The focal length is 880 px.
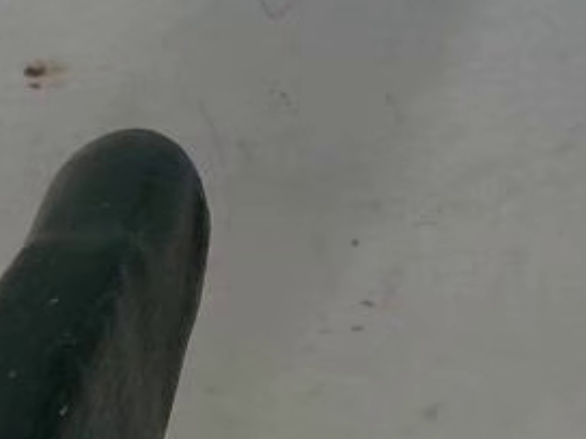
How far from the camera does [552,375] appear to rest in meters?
0.46

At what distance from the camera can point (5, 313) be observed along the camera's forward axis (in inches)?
2.76

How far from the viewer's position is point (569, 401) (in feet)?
1.54

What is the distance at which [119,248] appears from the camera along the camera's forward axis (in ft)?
0.26

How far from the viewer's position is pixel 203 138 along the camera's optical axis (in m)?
0.38

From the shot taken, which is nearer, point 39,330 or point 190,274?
point 39,330

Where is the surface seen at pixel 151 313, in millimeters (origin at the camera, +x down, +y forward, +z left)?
(8, 82, 13)

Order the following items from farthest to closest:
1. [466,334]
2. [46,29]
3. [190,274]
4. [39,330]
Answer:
[466,334] > [46,29] > [190,274] > [39,330]

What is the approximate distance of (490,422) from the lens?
0.48 meters

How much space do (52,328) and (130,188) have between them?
0.086 feet

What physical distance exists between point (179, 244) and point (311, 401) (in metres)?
0.41

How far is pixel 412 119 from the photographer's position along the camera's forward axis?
369 millimetres

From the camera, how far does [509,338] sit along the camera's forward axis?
0.45 meters

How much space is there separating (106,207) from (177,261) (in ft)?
0.04

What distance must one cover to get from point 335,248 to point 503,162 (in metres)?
0.09

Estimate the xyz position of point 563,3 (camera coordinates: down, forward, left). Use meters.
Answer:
(-0.084, 0.327, -0.105)

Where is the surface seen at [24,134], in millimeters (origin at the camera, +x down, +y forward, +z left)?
(-37, 392, 116)

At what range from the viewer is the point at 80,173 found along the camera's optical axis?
96 millimetres

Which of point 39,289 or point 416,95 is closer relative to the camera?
point 39,289

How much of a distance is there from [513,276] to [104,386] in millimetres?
371

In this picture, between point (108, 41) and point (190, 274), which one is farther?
point (108, 41)

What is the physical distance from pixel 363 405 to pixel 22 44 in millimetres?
258

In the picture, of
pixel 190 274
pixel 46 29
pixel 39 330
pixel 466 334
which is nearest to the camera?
pixel 39 330
